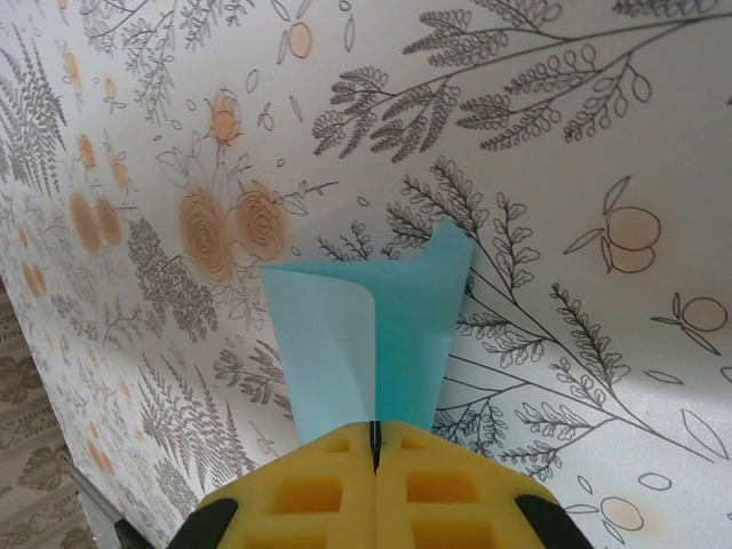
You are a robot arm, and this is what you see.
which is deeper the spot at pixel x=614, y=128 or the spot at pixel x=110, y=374 the spot at pixel x=110, y=374
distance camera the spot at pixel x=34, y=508 62.4 cm
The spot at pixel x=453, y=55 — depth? 9.9 cm
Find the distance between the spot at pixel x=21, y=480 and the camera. 61.1 cm
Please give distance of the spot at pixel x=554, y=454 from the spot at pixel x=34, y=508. 78.2 cm
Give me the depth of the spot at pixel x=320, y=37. 12.1 cm
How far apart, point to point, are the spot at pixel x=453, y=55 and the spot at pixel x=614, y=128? 3.8 cm
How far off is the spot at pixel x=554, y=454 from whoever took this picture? 11.3 cm
